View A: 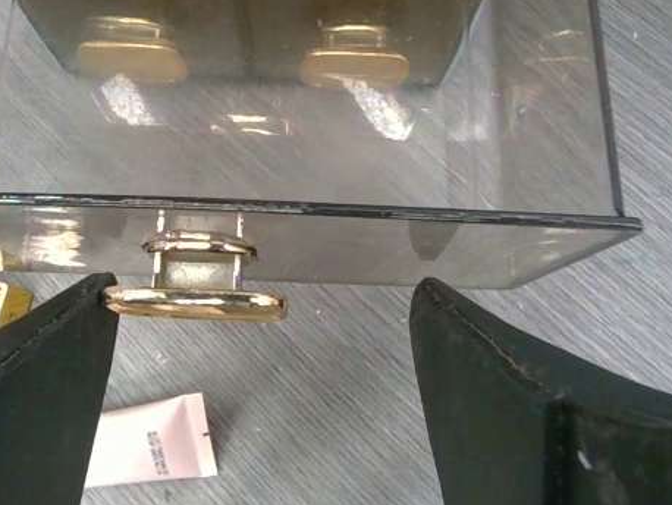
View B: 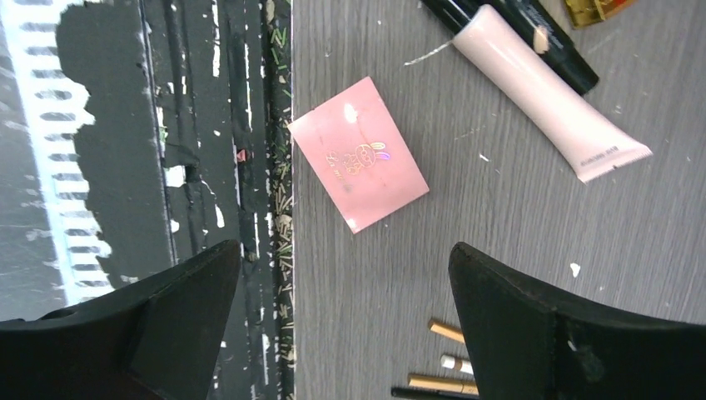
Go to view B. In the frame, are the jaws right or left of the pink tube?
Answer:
left
